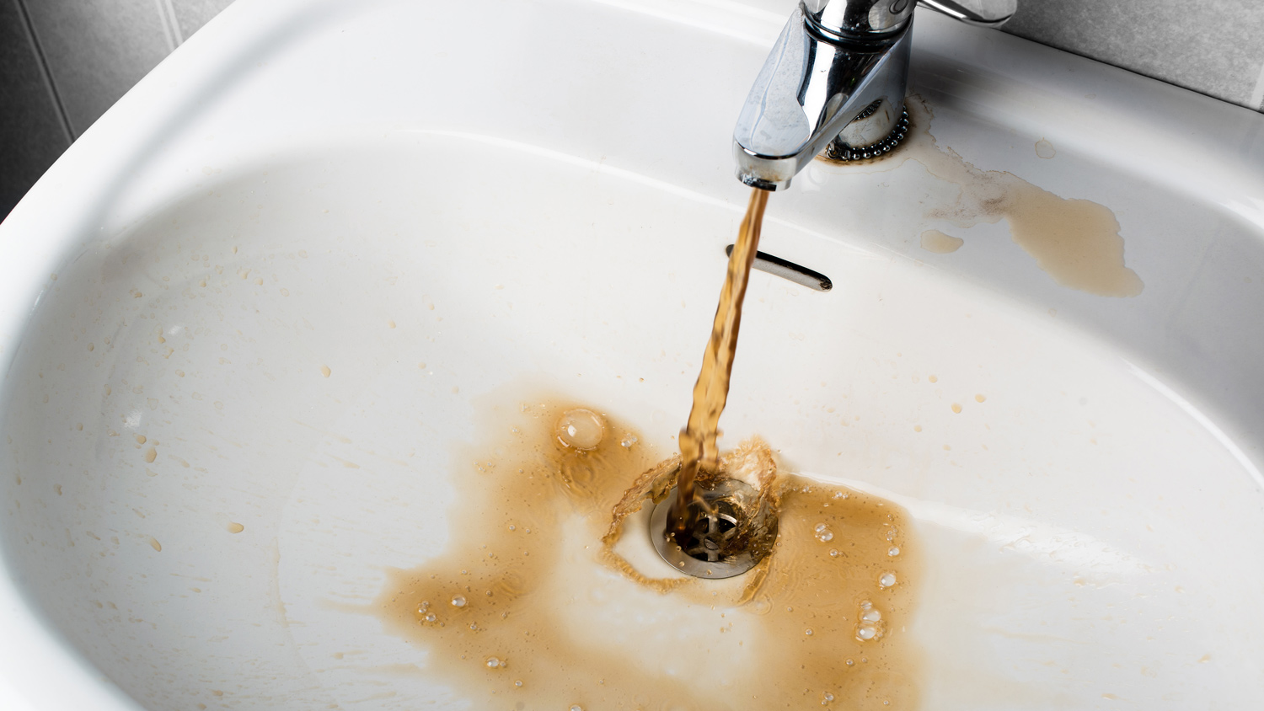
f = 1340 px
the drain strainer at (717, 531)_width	65 mm
